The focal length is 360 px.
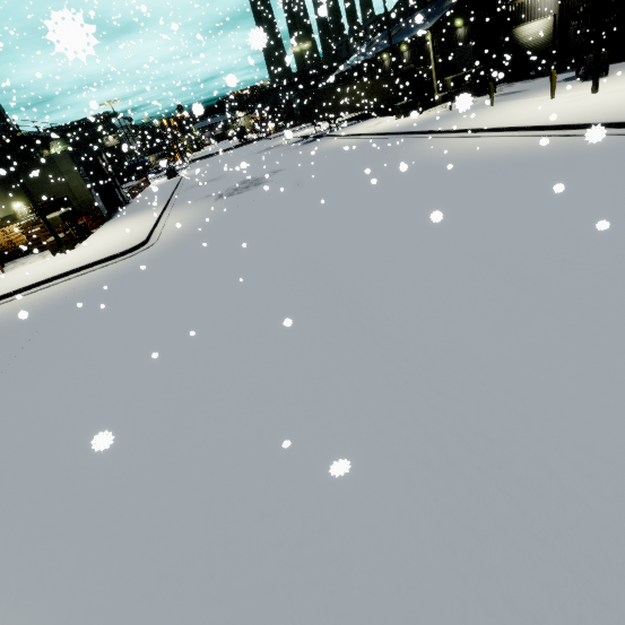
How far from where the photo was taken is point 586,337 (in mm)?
4216

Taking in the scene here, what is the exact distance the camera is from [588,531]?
2.70 meters

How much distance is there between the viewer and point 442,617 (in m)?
2.55

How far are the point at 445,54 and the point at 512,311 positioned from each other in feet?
133

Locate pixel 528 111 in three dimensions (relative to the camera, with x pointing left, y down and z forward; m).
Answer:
(-9.62, -8.99, 15.68)

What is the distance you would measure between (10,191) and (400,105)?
28.1 m

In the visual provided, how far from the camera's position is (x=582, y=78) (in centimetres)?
1916

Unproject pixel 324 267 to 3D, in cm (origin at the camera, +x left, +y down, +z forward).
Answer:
(-28, -104, 817)

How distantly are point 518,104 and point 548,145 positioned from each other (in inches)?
356

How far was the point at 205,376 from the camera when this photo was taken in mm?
5860

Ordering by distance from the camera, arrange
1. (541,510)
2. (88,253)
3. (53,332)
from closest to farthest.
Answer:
(541,510), (53,332), (88,253)

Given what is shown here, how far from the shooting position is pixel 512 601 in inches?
98.8

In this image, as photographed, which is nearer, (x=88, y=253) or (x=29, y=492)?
(x=29, y=492)

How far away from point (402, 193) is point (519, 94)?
17785 mm

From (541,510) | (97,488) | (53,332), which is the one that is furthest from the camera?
(53,332)

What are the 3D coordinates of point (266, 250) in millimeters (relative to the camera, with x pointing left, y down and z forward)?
(1352, -1823, 10456)

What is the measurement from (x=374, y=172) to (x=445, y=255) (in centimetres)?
970

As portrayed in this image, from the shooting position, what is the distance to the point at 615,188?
24.0ft

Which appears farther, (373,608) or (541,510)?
(541,510)

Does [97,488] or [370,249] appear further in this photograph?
[370,249]

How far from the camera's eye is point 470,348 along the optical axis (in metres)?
4.62

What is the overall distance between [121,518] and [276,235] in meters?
8.81

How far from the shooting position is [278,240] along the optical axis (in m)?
11.0
